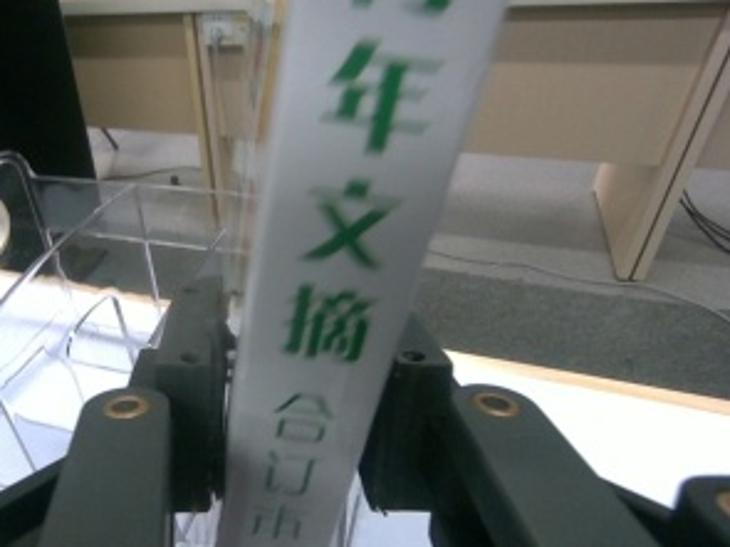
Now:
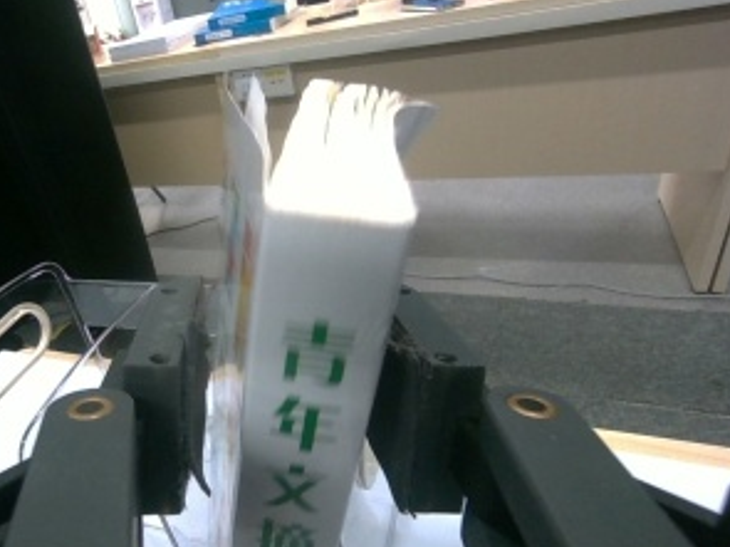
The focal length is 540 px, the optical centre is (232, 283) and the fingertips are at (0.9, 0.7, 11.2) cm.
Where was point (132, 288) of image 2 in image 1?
[95, 190]
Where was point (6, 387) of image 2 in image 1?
out of view
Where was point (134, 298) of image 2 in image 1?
[99, 202]
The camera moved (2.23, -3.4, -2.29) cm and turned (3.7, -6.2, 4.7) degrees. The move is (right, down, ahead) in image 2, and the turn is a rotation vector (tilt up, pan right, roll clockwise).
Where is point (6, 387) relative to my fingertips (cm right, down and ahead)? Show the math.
Match in image 1: out of view, so can't triangulate
Depth ~ 32.9 cm
Right of the camera = (x - centre x) * depth / focal length = (6 - 232) * 32.9 / 540 = -13.8 cm
Down from the camera = (y - centre y) * depth / focal length = (387 - 283) * 32.9 / 540 = 6.3 cm
Offset = (right, down, depth) - fingertips = (-13.8, 6.3, 32.9) - (0.9, 0.7, 11.2) = (-14.7, 5.6, 21.7) cm
Between the fingers? no
